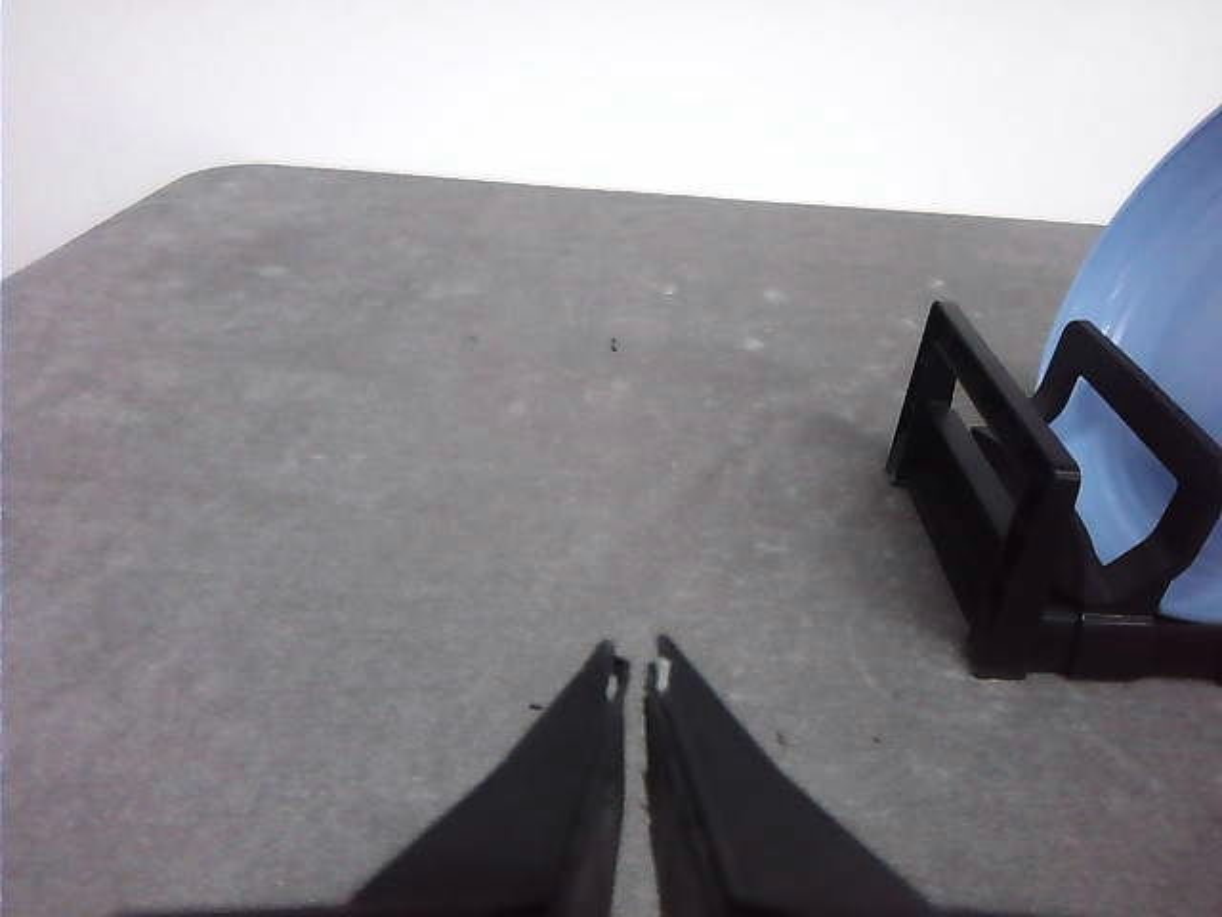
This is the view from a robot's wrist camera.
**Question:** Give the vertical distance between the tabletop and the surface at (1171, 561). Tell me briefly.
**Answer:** Relative to the tabletop, the height of the surface at (1171, 561) is 4.4 centimeters.

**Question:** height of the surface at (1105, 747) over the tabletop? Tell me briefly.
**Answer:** Relative to the tabletop, the height of the surface at (1105, 747) is 0.0 centimeters.

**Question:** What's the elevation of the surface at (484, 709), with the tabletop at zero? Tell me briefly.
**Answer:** Relative to the tabletop, the height of the surface at (484, 709) is 0.0 centimeters.

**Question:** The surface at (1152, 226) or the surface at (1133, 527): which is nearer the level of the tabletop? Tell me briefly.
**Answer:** The one that's lower is the surface at (1133, 527).

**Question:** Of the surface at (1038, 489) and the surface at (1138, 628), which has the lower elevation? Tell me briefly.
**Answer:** The one that's lower is the surface at (1138, 628).

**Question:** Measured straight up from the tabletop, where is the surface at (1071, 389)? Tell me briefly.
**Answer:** The surface at (1071, 389) is 5.5 centimeters above the tabletop.

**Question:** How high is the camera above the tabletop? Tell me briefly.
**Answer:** The lens's height over the tabletop is 20.7 centimeters.

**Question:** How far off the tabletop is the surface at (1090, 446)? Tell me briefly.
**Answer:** Relative to the tabletop, the height of the surface at (1090, 446) is 3.9 centimeters.

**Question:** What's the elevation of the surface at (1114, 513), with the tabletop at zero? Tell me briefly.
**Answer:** Measured up from the tabletop, the surface at (1114, 513) is at 3.2 centimeters.

